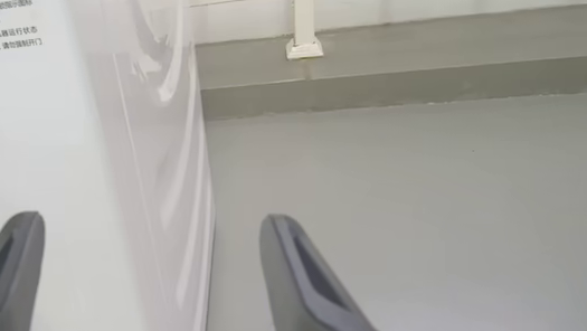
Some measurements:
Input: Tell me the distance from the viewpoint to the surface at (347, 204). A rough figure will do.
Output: I'd estimate 88 centimeters.
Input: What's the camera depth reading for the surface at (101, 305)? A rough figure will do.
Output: 35 centimeters, roughly.
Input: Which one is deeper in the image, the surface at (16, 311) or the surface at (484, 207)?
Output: The surface at (484, 207) lies farther out.
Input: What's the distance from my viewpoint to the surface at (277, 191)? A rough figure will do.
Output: It's about 91 centimeters away.
